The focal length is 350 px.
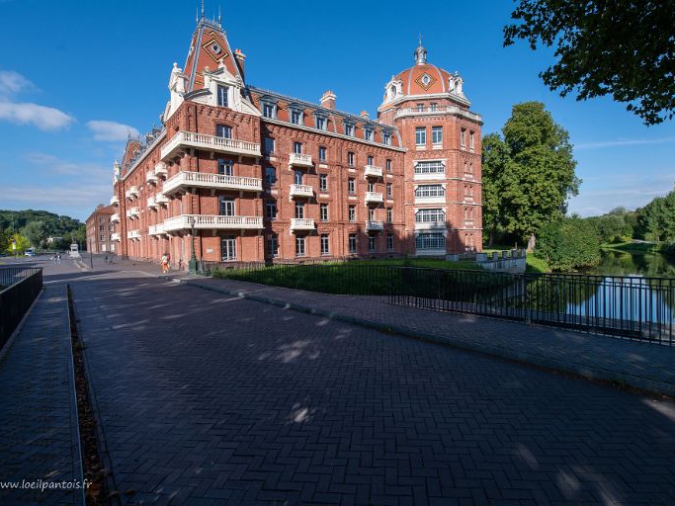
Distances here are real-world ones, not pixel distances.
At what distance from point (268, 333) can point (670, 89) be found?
10.2 metres

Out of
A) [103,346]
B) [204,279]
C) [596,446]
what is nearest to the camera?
[596,446]

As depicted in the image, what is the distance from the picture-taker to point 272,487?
3.07 meters

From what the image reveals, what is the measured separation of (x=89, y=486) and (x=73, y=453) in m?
0.62

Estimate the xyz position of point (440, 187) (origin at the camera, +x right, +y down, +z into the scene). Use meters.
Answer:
(11.54, -7.37, 38.59)

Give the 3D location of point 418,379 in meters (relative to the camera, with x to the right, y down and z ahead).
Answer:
(1.29, 1.98, 5.46)

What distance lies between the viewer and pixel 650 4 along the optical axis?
6005 millimetres

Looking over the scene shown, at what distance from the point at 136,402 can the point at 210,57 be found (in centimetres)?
3109

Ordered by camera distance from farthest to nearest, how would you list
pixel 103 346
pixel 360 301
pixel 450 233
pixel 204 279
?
1. pixel 450 233
2. pixel 204 279
3. pixel 360 301
4. pixel 103 346

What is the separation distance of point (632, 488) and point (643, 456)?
670 mm

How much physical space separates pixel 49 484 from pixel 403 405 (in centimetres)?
368

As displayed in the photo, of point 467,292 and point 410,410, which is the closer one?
point 410,410

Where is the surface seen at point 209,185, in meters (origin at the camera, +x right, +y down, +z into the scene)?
(-9.71, -5.16, 26.74)

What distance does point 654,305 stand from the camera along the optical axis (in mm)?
19048

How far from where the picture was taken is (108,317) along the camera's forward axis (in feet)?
35.5

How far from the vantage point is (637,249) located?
2639 inches

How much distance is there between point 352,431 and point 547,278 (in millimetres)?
7177

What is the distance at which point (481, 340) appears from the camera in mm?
7153

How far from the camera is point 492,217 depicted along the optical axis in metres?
45.3

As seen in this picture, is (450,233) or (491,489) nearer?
(491,489)

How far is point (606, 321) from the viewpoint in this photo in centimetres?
785

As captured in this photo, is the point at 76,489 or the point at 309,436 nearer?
the point at 76,489

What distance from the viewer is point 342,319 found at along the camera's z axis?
9798 millimetres
